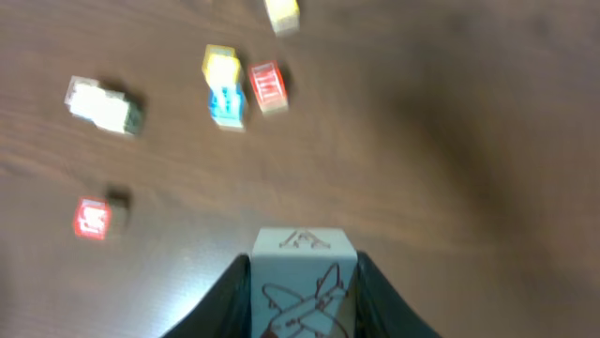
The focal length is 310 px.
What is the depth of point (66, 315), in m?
0.31
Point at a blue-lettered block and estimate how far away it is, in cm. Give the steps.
Pixel: (226, 99)
Endpoints: (209, 106), (245, 106)
Span in the image = 245 - 209 = 36 px
True span ≈ 3.6 cm
Distance from the camera = focal length * true span / span in the image = 310 * 3.6 / 36 = 31.0 cm
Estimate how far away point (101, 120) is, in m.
0.31
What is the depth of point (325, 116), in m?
0.34
